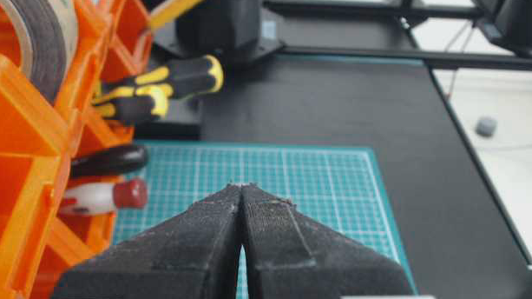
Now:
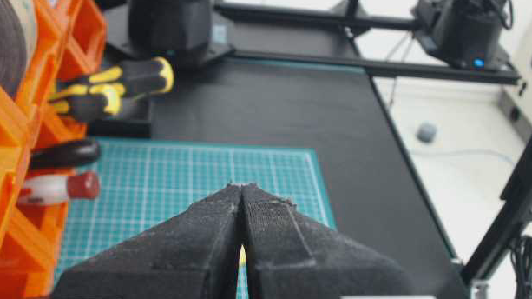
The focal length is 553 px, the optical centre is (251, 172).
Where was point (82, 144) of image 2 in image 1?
[128, 149]
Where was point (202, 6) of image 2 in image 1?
[251, 2]
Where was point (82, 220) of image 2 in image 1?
[130, 230]
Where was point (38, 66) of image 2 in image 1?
[79, 67]
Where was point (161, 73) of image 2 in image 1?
[210, 72]
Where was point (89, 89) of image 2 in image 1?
[136, 91]
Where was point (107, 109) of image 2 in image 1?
[154, 111]
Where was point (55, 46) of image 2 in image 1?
[98, 46]
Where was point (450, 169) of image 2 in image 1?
[513, 164]
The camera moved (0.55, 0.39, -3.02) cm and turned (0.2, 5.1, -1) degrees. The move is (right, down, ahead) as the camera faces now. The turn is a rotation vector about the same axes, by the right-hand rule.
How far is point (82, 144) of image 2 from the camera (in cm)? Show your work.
In image 1: (128, 149)
Lens distortion: small
Without the rotation = (128, 149) rotated by (-0.2, -5.1, 1) degrees = (76, 148)
Shift in x = 76 - 82 = -6 px, too small to triangulate
Depth by eye ≈ 37.8 cm
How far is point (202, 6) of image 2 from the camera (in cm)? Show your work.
In image 1: (251, 2)
Lens distortion: small
Without the rotation = (251, 2) rotated by (-0.2, -5.1, 1) degrees = (205, 3)
Shift in x = 205 - 202 = 3 px, too small to triangulate
Depth by eye ≈ 76.8 cm
